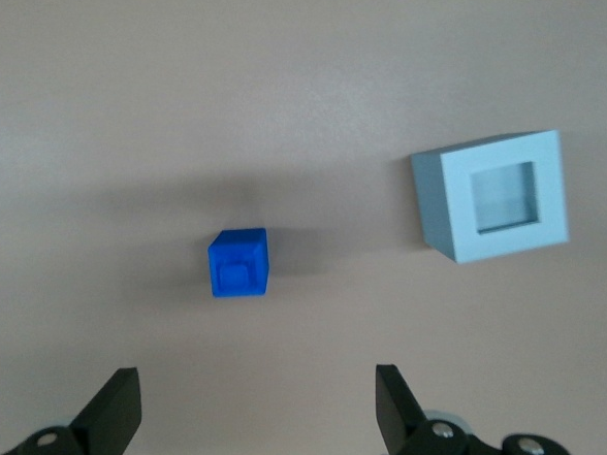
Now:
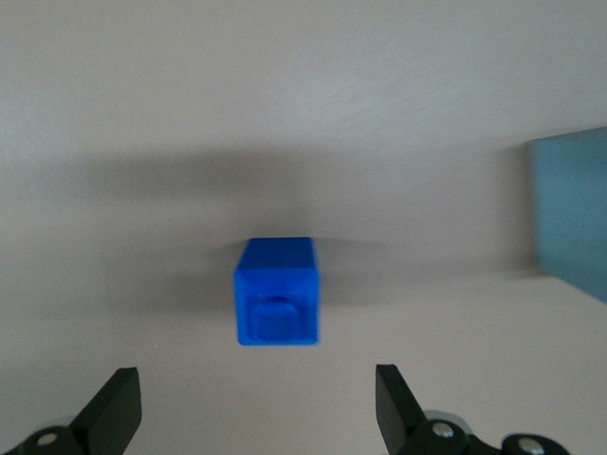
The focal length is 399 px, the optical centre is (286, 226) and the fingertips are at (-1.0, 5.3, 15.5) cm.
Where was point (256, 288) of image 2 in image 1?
[222, 257]
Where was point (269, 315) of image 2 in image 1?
[231, 273]
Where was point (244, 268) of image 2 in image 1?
[214, 245]
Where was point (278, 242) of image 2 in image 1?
[240, 231]
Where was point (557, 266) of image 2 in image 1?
[435, 243]
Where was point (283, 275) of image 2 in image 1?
[240, 247]
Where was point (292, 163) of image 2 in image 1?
[248, 177]
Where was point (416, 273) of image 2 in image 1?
[342, 250]
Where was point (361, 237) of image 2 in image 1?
[300, 226]
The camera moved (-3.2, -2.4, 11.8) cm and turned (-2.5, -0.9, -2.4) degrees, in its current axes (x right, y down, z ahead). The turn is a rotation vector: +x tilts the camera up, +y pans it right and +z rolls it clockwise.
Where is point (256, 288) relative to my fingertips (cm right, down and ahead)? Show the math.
In image 1: (222, 257)
Lens distortion: small
Without the rotation = (222, 257) rotated by (2.5, 0.9, 2.4) degrees = (228, 237)
Shift in y = 237 − 288 = -51 px
Pixels from centre = 237 − 226 = 11 px
Depth = (focal length × move down − pixels from centre × move ahead) ÷ shift = (399 × (-2.4) − 11 × 11.8) ÷ (-51) = (-957.6 − 129.8) ÷ (-51) = -1087.4 ÷ (-51) = 21.3 cm
Right of the camera = (x − centre x) × depth ÷ focal length = (256 − 286) × 21.3 ÷ 399 = -1.6 cm
Down from the camera = (y − centre y) × depth ÷ focal length = (288 − 226) × 21.3 ÷ 399 = 3.3 cm
Offset = (right, down, depth) − fingertips = (-1.6, 3.3, 21.3) − (-1.0, 5.3, 15.5) = (-0.6, -2.0, 5.8) cm
Would closing now pinch that exact spot? no
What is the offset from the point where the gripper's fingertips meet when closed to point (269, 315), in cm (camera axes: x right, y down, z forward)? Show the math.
In image 1: (231, 273)
Lens distortion: small
Without the rotation = (231, 273) rotated by (2.5, 0.9, 2.4) degrees = (236, 253)
Shift in y = 253 − 315 = -62 px
Pixels from centre = 253 − 226 = 27 px
Depth = (focal length × move down − pixels from centre × move ahead) ÷ shift = (399 × (-2.4) − 27 × 11.8) ÷ (-62) = (-957.6 − 318.6) ÷ (-62) = -1276.2 ÷ (-62) = 20.6 cm
Right of the camera = (x − centre x) × depth ÷ focal length = (269 − 286) × 20.6 ÷ 399 = -0.9 cm
Down from the camera = (y − centre y) × depth ÷ focal length = (315 − 226) × 20.6 ÷ 399 = 4.6 cm
Offset = (right, down, depth) − fingertips = (-0.9, 4.6, 20.6) − (-1.0, 5.3, 15.5) = (0.1, -0.7, 5.1) cm
Would closing now pinch that exact spot? no
